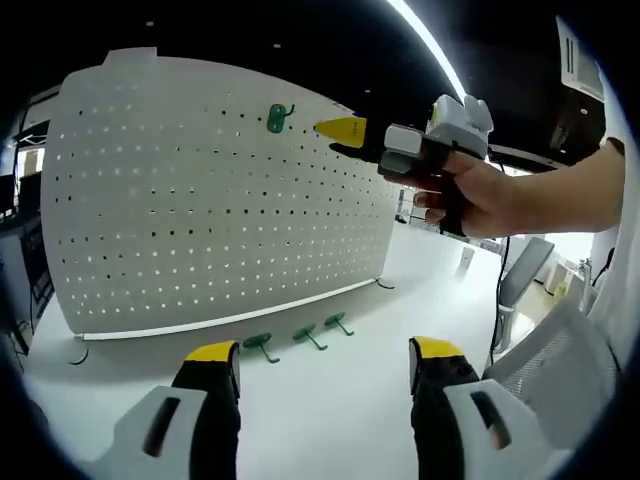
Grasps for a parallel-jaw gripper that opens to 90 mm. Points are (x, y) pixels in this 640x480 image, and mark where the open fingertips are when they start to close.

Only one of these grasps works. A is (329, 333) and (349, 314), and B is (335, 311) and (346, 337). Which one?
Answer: B

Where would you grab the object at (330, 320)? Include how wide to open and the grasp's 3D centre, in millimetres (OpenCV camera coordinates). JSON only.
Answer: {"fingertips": [[331, 311], [342, 338]], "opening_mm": 76, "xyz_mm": [24, 138, 351]}

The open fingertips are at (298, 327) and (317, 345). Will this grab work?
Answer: Yes

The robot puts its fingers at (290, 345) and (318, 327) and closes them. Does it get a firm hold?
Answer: No

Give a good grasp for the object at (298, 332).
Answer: [[290, 325], [323, 346]]

